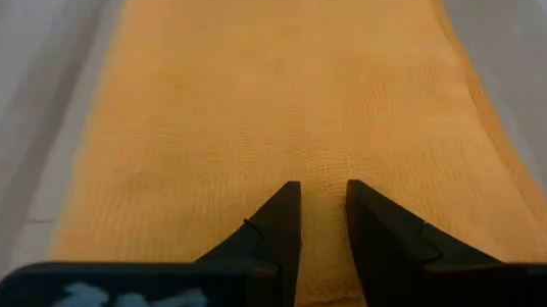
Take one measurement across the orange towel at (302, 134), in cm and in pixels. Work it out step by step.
Actual size ≈ 16.8 cm
Endpoints: (86, 134), (503, 134)
Size in the image = 503 − 86 = 417 px
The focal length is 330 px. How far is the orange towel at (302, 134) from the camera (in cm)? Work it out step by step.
Distance = focal length × actual size ÷ size in the image = 330 × 16.8 ÷ 417 = 13.3 cm
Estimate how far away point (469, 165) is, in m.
0.128
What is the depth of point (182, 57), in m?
0.148
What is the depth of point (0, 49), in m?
0.149
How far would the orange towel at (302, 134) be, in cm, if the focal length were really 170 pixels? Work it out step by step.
Distance = focal length × actual size ÷ size in the image = 170 × 16.8 ÷ 417 = 6.8 cm
